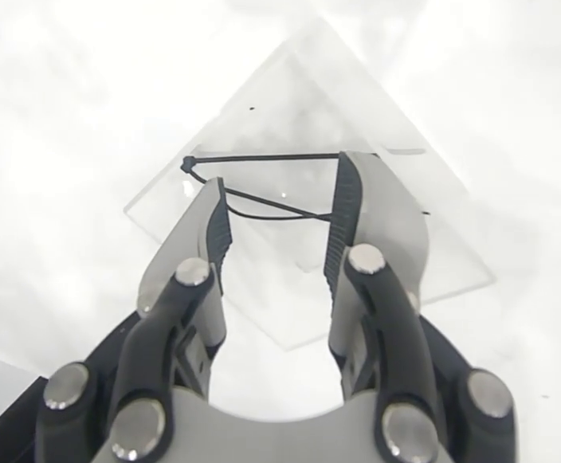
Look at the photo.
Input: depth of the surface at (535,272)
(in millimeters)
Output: Somewhere near 152 mm.
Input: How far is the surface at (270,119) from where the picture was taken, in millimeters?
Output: The surface at (270,119) sits about 138 mm away.
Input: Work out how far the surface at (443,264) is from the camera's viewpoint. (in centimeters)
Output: 16 cm, roughly.
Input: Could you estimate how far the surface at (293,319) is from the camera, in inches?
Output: 9 in or so.
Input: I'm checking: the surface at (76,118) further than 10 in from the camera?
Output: No.
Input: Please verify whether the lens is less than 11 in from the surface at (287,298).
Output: Yes.
